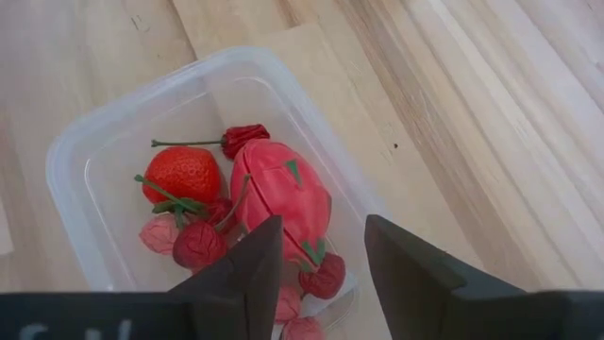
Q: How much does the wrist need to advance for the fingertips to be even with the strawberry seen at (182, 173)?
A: About 2.0 in.
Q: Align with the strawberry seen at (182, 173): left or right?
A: From what I can see, left.
